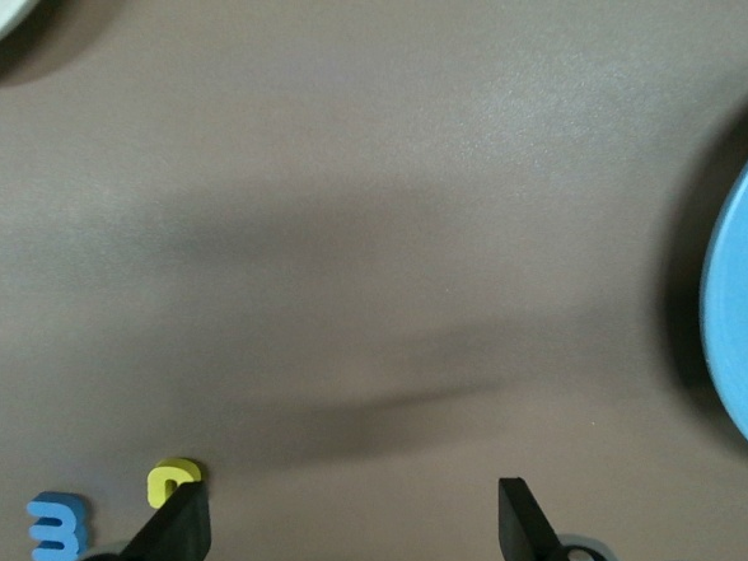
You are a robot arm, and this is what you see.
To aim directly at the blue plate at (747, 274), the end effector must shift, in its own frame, up.
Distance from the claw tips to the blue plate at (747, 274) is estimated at 182 millimeters.
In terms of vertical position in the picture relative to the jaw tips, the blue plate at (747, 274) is further up.
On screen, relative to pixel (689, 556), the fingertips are higher.
